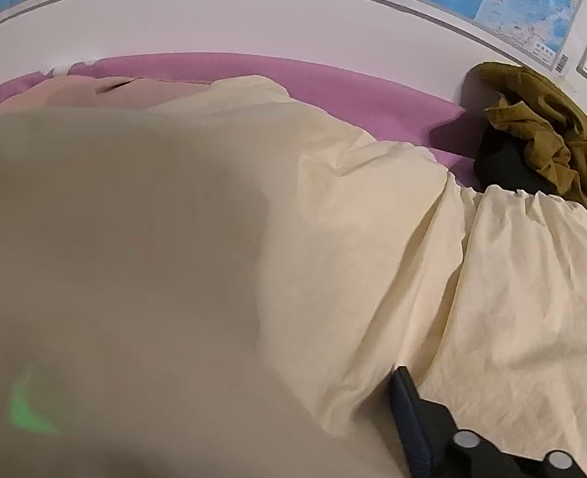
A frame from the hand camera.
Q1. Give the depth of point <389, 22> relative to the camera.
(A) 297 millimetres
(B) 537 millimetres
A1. (A)

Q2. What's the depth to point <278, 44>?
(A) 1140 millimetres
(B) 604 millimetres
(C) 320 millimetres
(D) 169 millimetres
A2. (C)

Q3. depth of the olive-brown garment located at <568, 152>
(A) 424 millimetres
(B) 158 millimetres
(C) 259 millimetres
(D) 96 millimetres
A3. (C)

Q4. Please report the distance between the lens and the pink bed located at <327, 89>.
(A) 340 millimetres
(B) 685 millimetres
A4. (A)

